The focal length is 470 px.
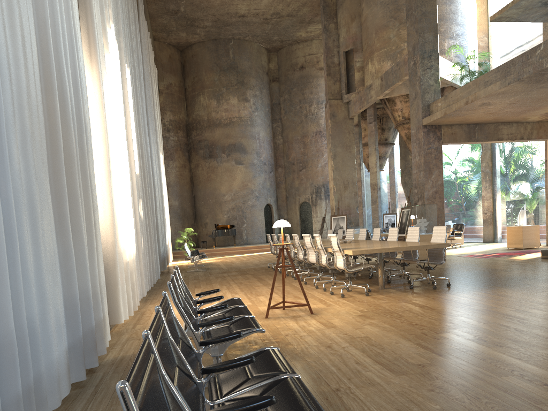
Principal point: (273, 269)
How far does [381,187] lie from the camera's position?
143ft

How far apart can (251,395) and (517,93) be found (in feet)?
36.6

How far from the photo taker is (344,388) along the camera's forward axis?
337 cm

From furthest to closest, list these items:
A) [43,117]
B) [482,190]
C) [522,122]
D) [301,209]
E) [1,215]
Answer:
1. [301,209]
2. [482,190]
3. [522,122]
4. [43,117]
5. [1,215]

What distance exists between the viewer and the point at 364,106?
18588mm

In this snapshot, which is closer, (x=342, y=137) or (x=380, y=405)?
(x=380, y=405)

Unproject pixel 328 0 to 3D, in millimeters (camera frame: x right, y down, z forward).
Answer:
(2302, -11370, 19932)

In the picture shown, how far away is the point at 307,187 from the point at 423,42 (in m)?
14.2

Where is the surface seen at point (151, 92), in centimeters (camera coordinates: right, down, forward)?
(-427, -617, 1641)

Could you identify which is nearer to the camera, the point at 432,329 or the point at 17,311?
the point at 17,311

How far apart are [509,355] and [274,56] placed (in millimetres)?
27556

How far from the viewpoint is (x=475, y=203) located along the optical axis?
3843cm

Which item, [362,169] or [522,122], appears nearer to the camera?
[522,122]

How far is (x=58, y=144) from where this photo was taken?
3544 millimetres

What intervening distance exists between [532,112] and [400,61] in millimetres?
4542

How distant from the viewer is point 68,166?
3888 mm

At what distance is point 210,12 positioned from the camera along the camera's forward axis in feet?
73.1

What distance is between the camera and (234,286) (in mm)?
10114

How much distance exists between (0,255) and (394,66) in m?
15.9

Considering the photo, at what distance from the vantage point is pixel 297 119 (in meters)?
27.2

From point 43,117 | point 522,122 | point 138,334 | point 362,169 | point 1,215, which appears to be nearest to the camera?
point 1,215

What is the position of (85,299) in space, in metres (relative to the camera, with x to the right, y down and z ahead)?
(-1.61, 0.26, 4.03)

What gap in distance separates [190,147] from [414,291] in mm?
22124
